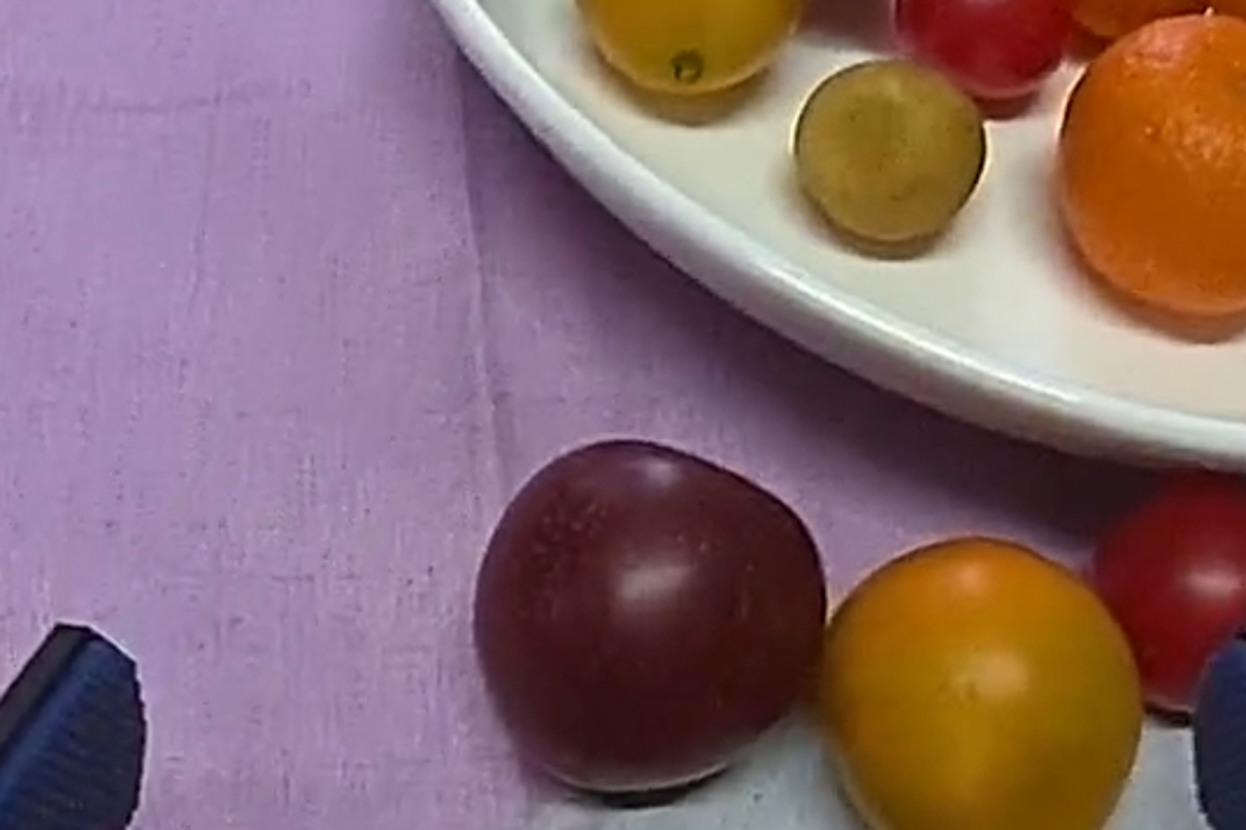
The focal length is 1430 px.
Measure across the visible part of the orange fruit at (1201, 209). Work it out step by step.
Real size: about 4.6 cm
Edges: (1201, 15), (1201, 322)
Size in the image = 322 - 15 = 307 px
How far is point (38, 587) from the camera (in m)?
0.166
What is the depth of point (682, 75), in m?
0.215
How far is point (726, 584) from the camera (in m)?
0.146
